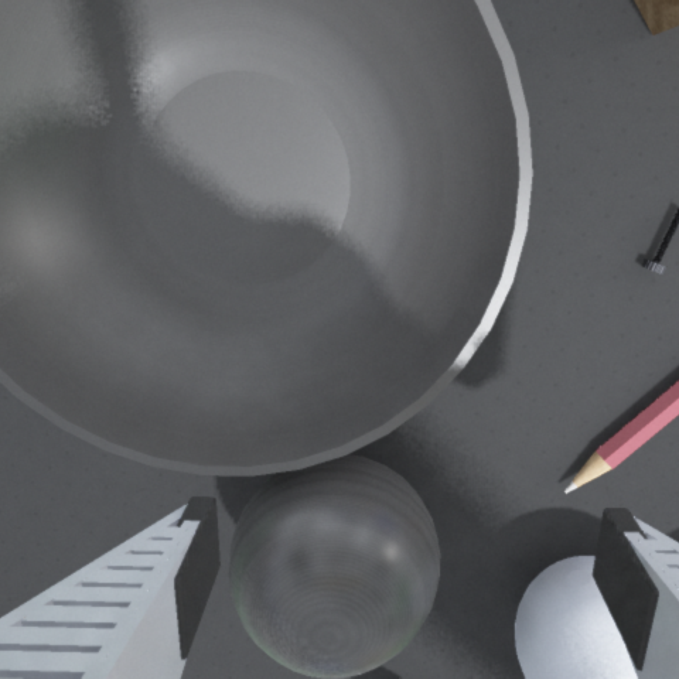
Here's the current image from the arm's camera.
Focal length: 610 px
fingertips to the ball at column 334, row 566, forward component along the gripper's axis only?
The gripper's remaining advance to be level with the ball at column 334, row 566 is 1.2 cm.
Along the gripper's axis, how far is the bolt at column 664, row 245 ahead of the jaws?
To be level with the bolt at column 664, row 245, the gripper must still advance 7.3 cm.
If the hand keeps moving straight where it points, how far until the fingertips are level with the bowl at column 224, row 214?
The remaining forward travel before the fingers are even with the bowl at column 224, row 214 is 7.1 cm.
